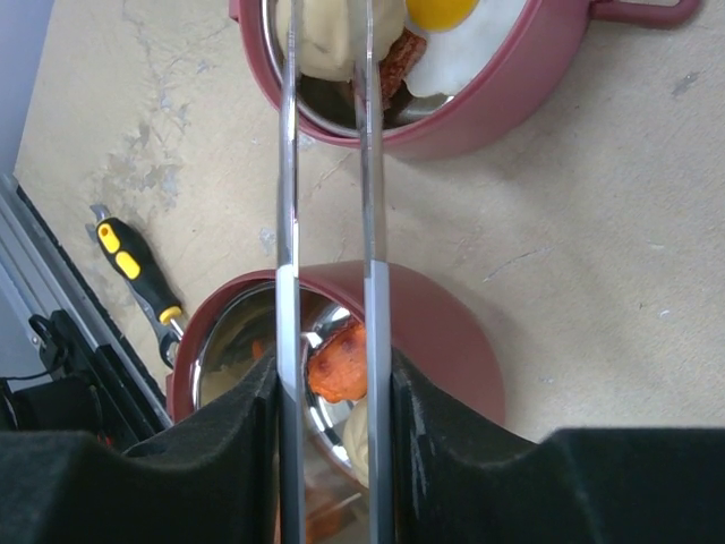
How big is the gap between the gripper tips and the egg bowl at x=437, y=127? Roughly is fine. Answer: roughly 4 inches
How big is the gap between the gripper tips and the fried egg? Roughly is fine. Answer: roughly 7 inches
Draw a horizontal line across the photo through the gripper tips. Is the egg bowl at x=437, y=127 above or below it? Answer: above
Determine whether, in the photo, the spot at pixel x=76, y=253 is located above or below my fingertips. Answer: above
